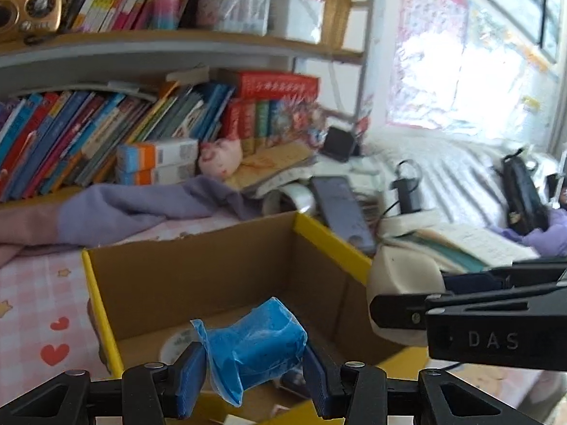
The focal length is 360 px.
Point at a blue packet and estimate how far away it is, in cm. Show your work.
Position in the image: (248, 352)
Edge pixels: (209, 365), (305, 332)
Size in the image = sqrt((305 - 209)^2 + (365 - 332)^2) = 102 px
Physical size ≈ 3.9 cm
Distance from the camera = focal length * physical size / size in the image = 360 * 3.9 / 102 = 13.8 cm
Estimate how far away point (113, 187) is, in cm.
56.4
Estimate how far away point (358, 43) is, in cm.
74.9
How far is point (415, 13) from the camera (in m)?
1.04
